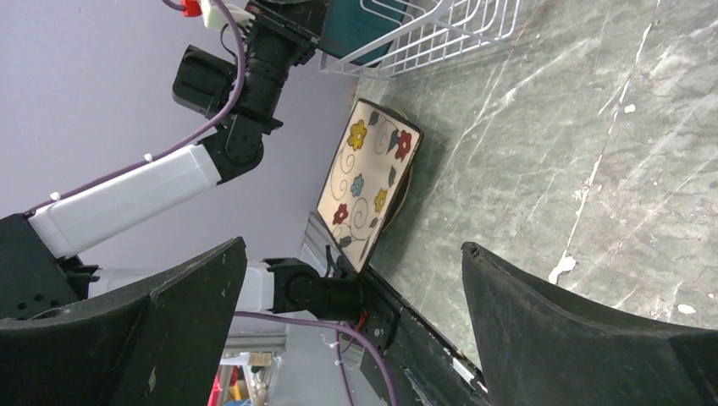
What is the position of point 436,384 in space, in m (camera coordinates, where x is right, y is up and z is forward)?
(0.076, -0.198, 0.394)

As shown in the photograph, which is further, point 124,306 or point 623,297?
point 623,297

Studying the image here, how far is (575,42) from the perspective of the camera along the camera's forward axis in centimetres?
31.7

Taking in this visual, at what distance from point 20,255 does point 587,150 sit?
514 millimetres

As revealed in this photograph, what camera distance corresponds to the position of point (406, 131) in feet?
1.513

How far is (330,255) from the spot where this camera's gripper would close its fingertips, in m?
0.517

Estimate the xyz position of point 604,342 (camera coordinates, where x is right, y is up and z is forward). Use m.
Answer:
(0.039, -0.023, 0.059)

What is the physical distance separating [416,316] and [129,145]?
1.852ft

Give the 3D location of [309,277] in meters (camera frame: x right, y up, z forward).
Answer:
(-0.074, -0.101, 0.485)

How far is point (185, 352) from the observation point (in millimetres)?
99

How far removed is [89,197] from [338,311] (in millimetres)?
322

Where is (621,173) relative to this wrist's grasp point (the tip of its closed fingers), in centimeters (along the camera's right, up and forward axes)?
(19.4, 3.9, 11.8)

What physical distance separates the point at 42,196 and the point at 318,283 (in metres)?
0.504

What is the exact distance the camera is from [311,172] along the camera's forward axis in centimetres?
78.5

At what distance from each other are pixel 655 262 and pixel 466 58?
299 millimetres

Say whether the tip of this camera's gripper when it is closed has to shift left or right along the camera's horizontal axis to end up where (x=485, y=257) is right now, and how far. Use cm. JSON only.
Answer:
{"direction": "right", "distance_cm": 4.5}

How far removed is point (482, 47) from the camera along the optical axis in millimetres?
421

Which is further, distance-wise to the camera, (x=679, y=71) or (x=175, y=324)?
(x=679, y=71)

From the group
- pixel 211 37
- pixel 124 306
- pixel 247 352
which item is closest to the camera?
pixel 124 306

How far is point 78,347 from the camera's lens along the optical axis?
6.3cm

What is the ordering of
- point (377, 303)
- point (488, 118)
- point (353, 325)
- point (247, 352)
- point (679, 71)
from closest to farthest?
1. point (679, 71)
2. point (488, 118)
3. point (377, 303)
4. point (353, 325)
5. point (247, 352)

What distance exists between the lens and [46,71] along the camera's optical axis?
1.852ft

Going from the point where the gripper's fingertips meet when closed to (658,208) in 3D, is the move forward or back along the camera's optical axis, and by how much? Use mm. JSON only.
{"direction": "forward", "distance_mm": 94}

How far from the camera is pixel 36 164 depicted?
1.934 feet

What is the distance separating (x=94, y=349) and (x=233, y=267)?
68mm

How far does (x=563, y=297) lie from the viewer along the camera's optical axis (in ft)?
0.287

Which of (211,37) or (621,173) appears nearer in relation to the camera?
(621,173)
